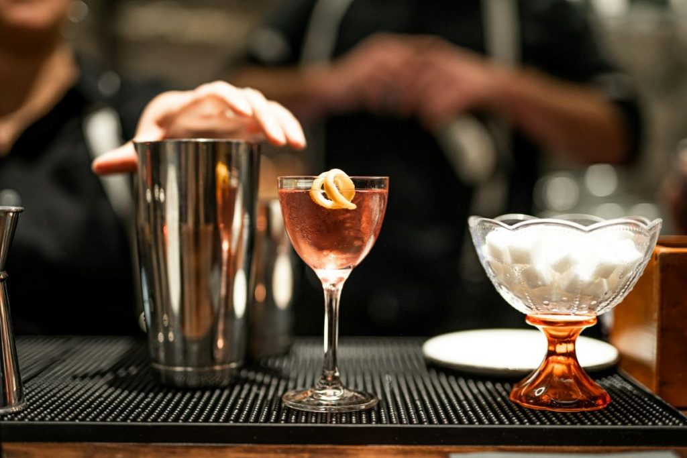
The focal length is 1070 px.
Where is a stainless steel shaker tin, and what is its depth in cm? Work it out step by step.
Pixel: (197, 255)
Opposite edges: (195, 384), (197, 139)
Size in the image = sqrt((197 - 195)^2 + (384 - 139)^2) = 245 px
True size ≈ 17.2 cm
Distance = focal length * true size / size in the image = 1070 * 17.2 / 245 = 75.1 cm
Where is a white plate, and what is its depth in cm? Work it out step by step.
Pixel: (509, 351)
Opposite edges: (423, 349), (618, 353)
Size in the image = sqrt((618 - 423)^2 + (353 - 349)^2) = 195 px
True size ≈ 14.8 cm
Distance = focal length * true size / size in the image = 1070 * 14.8 / 195 = 81.2 cm
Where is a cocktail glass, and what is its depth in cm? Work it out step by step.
Pixel: (333, 269)
Opposite edges: (328, 411), (351, 176)
Size in the image = sqrt((351 - 328)^2 + (411 - 176)^2) = 236 px
True size ≈ 15.7 cm
Distance = focal length * true size / size in the image = 1070 * 15.7 / 236 = 71.2 cm
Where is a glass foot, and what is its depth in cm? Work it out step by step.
Pixel: (560, 372)
Opposite edges: (558, 318), (561, 411)
Size in the image = sqrt((561 - 558)^2 + (411 - 318)^2) = 93 px
True size ≈ 6.2 cm
Distance = focal length * true size / size in the image = 1070 * 6.2 / 93 = 71.3 cm
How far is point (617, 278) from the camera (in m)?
0.690
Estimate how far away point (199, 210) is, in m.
0.743
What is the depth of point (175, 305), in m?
0.750
